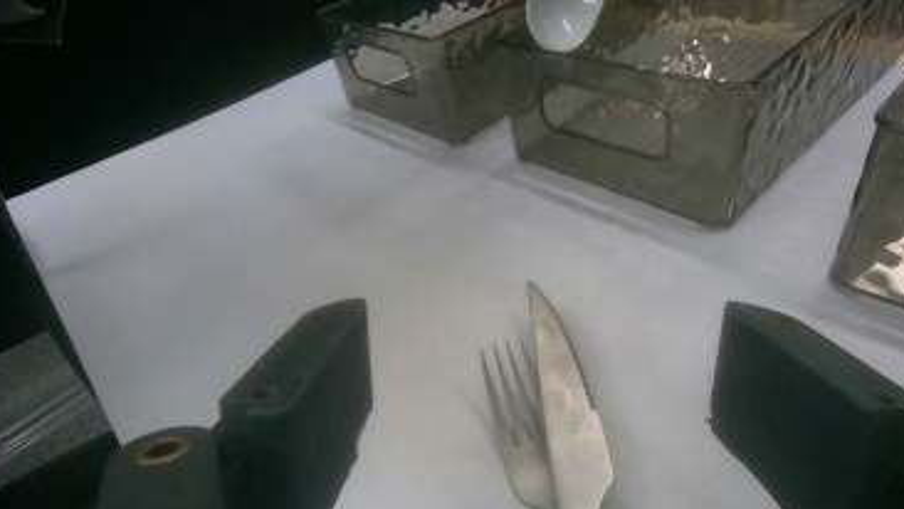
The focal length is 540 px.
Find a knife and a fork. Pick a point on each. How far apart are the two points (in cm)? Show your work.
Knife: at (579, 455), depth ≈ 18.1 cm
Fork: at (517, 416), depth ≈ 21.5 cm
Difference in the image plane ≈ 2.0 cm
Depth difference = 21.5 − 18.1 = 3.4 cm
Straight-line distance = √(difference in the image plane² + depth difference²) = √(2.0² + 3.4²) = 3.9 cm
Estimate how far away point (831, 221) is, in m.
0.267
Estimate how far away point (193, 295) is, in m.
0.309
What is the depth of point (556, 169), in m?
0.334
